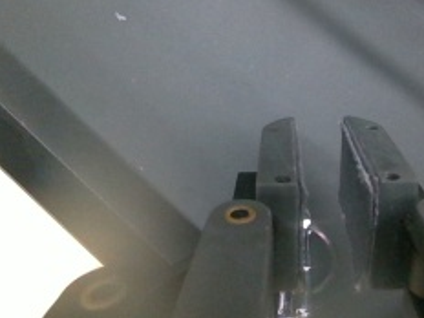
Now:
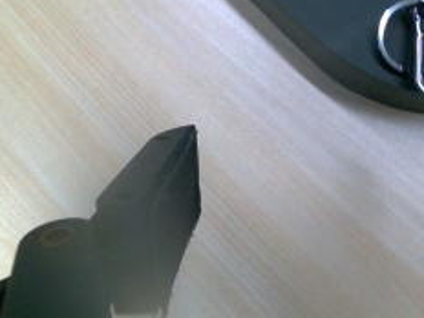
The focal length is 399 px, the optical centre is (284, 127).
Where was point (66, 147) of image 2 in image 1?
out of view
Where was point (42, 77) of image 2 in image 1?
out of view
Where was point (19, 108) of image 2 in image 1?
out of view
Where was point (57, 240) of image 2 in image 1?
on the gripper
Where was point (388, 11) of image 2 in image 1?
hidden
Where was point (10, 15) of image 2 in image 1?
out of view
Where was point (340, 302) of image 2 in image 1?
out of view
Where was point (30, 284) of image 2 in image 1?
on the gripper
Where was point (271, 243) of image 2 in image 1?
out of view
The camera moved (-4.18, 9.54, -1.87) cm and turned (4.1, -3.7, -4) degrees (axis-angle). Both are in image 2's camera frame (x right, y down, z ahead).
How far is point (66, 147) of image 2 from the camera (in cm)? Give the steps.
Same point in image 1: out of view, so can't triangulate
Estimated depth: about 16.7 cm
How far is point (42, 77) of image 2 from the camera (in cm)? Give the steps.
Same point in image 1: out of view, so can't triangulate
Estimated depth: about 17.2 cm
